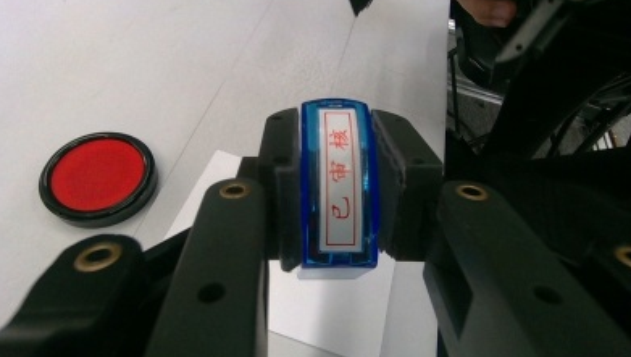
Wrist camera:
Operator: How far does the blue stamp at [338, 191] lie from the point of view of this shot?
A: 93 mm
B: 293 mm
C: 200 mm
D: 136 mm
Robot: A
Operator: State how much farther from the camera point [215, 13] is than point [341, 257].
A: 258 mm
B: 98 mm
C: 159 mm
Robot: A
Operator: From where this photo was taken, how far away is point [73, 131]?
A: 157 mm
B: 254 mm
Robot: B
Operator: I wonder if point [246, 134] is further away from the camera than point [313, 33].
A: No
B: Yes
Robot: A
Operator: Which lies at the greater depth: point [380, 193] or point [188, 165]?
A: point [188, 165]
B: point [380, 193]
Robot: A
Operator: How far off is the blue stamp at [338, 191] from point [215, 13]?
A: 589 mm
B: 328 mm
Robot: B
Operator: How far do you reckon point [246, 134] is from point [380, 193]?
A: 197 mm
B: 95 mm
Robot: A
